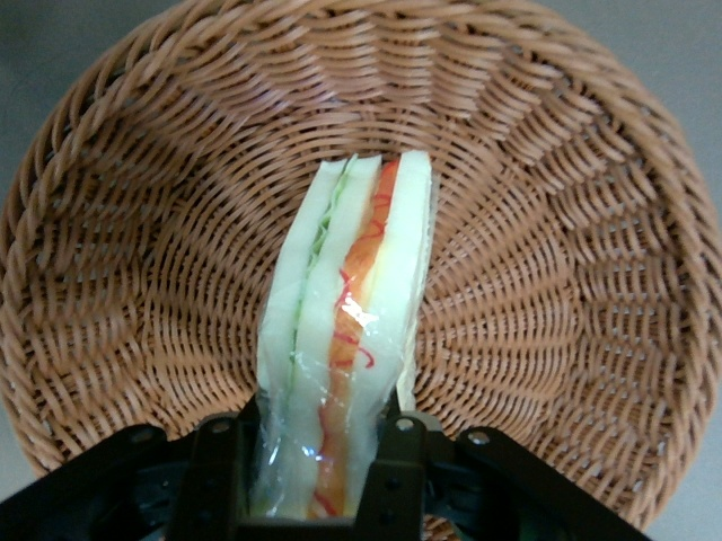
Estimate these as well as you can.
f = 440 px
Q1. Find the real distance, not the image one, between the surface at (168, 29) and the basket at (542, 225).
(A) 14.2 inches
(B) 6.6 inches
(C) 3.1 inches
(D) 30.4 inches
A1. B

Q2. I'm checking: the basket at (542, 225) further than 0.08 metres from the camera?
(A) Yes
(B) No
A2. A

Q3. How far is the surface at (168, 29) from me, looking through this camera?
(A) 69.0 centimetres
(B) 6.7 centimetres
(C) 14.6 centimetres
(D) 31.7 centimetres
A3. C

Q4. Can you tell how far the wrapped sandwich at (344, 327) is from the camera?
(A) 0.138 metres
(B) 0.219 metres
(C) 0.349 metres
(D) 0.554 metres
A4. A

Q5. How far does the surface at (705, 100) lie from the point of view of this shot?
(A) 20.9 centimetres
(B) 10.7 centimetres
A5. A

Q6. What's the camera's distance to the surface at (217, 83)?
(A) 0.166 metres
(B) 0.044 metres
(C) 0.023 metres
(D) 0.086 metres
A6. A

